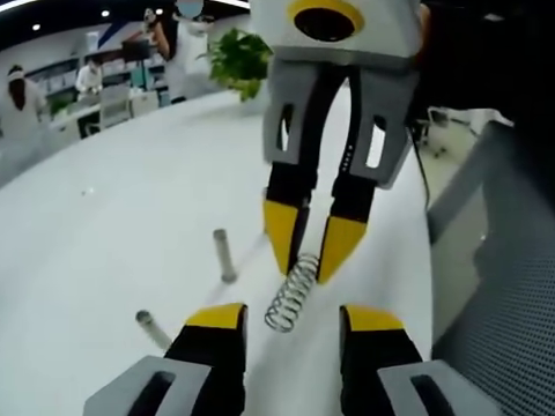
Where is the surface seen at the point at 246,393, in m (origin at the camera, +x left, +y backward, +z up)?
(0.025, -0.139, -0.134)

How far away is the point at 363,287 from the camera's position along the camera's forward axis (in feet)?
0.713

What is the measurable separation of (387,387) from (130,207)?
405 millimetres

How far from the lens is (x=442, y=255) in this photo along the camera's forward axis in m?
0.247

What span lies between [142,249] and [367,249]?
26.7 centimetres

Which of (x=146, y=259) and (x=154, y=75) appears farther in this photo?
(x=154, y=75)

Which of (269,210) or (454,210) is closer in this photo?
(269,210)

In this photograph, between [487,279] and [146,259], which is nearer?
[487,279]

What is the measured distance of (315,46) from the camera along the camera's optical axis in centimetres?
9.6

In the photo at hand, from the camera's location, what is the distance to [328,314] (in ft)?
0.642

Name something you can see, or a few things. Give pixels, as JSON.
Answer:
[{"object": "spring", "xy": [291, 292]}]

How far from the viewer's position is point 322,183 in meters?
0.393

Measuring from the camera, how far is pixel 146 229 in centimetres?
30.1

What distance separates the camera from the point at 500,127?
0.620 feet

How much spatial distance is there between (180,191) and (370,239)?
300 millimetres

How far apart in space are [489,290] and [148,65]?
4.137 meters

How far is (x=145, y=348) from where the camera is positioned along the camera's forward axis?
16.3 centimetres

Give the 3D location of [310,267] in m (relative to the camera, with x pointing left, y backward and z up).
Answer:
(-0.020, -0.147, -0.037)
